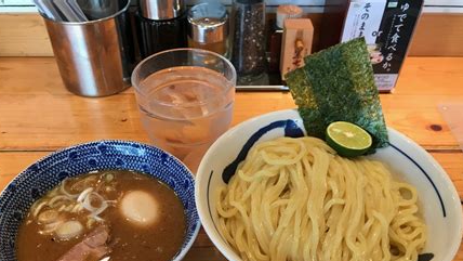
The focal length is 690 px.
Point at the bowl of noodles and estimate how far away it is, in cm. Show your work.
Pixel: (327, 216)
Opposite edges: (195, 187), (459, 244)
Size in the image = √((459 - 195)² + (244 - 187)²) = 270 px
Physical size ≈ 19.5 cm
Distance = focal length × physical size / size in the image = 690 × 19.5 / 270 = 49.8 cm
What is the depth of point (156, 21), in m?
0.67
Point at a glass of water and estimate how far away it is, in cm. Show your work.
Pixel: (185, 100)
Opposite edges: (182, 49), (192, 170)
Size in the image = √((192 - 182)² + (170 - 49)²) = 121 px
Physical size ≈ 10.8 cm
Distance = focal length × physical size / size in the image = 690 × 10.8 / 121 = 61.6 cm
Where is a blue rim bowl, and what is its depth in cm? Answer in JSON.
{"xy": [71, 168], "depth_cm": 55.3}
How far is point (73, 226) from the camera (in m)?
0.52
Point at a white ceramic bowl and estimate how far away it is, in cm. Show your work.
Pixel: (392, 155)
Opposite edges: (197, 181), (461, 233)
Size in the image = √((461 - 197)² + (233 - 181)²) = 269 px
Physical size ≈ 19.6 cm
Distance = focal length × physical size / size in the image = 690 × 19.6 / 269 = 50.3 cm
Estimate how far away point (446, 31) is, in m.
0.74
